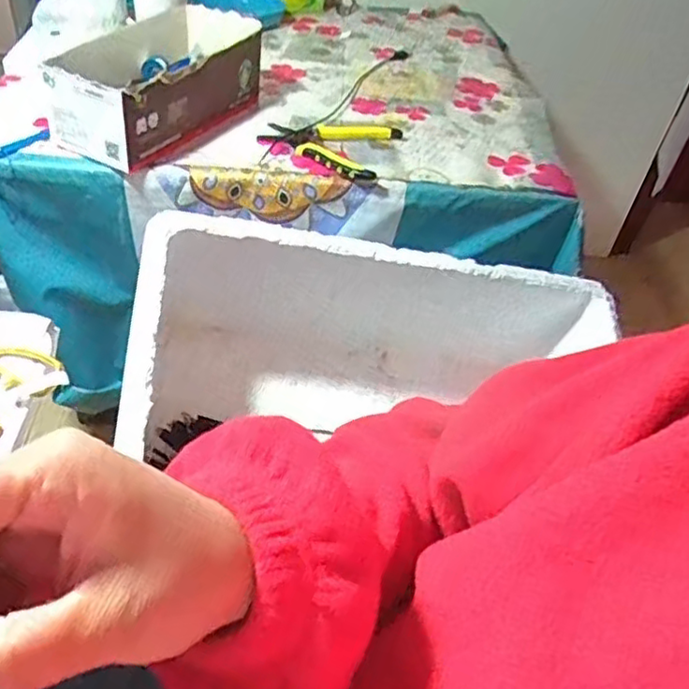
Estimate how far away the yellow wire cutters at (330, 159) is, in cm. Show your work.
Opposite edges: (258, 136), (402, 139)
Real span ≈ 17.3 cm
Apparent span = √((402 - 258)² + (139 - 136)²) = 144 px
Focal length ≈ 670 px
Distance from the camera = focal length · real span / apparent span = 670 · 17.3 / 144 = 80.5 cm
